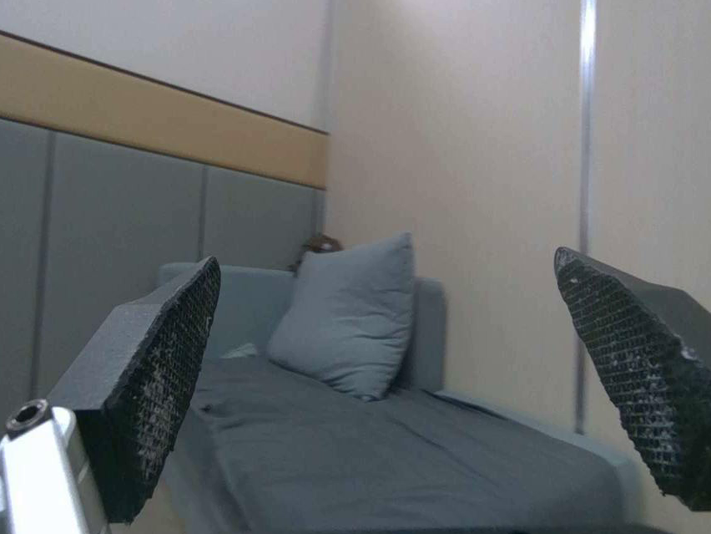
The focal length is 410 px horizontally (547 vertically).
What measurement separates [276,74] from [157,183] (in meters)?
0.673

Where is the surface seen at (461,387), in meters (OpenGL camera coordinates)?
(0.328, -0.278, -1.263)

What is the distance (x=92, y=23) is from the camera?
1.507 metres

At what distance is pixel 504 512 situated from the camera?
1.958 ft

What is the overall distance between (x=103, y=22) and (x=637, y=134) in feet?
5.826

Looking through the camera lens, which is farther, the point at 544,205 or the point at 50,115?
the point at 50,115

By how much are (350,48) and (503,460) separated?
5.092 ft

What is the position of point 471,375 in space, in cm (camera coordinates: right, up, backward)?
(35.0, -24.7, -124.0)

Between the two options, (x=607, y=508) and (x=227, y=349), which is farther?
(x=227, y=349)

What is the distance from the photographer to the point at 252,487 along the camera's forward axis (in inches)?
24.29

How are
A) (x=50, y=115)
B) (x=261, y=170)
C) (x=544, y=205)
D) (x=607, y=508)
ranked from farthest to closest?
(x=261, y=170) → (x=50, y=115) → (x=544, y=205) → (x=607, y=508)

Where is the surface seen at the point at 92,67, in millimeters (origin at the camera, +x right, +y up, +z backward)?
(-979, 557, -1494)

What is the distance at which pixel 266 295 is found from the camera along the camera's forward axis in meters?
1.694

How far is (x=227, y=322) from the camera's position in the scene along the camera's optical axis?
5.221ft

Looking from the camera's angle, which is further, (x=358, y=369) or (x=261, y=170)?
(x=261, y=170)

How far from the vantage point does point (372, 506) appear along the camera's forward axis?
0.566 m

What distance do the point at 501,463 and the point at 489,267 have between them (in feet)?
1.794

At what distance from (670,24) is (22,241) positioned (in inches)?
75.24

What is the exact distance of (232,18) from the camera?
71.08 inches

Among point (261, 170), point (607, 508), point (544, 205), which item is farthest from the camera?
point (261, 170)

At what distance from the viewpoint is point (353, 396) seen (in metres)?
1.095

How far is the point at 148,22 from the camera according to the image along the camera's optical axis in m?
1.613

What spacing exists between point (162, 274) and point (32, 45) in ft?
2.400
